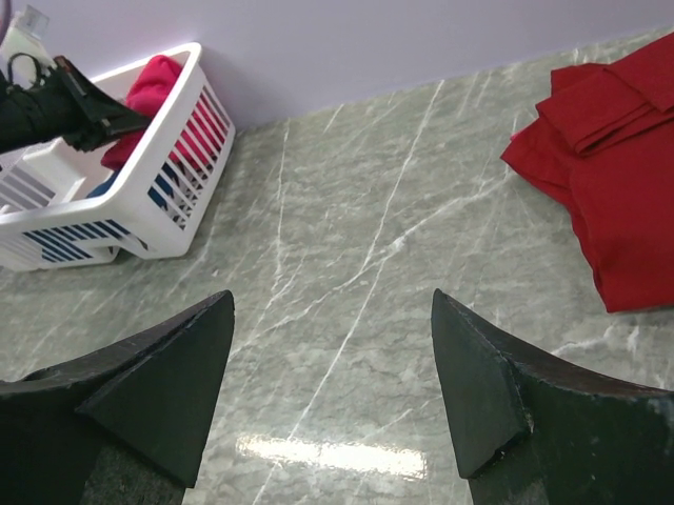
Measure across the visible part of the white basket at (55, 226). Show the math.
True span ≈ 42.6 cm
Edge pixels: (13, 269), (227, 114)
Apparent span = √((227 − 13)² + (269 − 114)²) = 264 px
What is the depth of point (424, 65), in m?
0.557
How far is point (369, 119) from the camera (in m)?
0.575
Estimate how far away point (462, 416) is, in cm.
10.8
